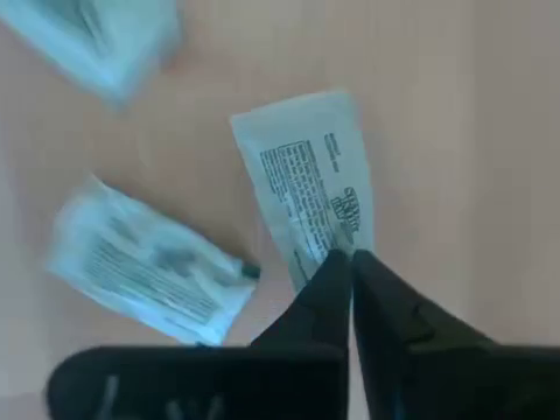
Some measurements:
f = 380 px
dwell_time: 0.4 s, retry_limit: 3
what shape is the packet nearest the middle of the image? roughly rectangular
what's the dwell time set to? 0.4 s
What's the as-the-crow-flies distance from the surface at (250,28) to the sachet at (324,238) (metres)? about 0.064 m
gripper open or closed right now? closed, or very nearly
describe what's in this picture A dark gripper is over a light brown surface with three pale printed packets on it, some of them blurry.
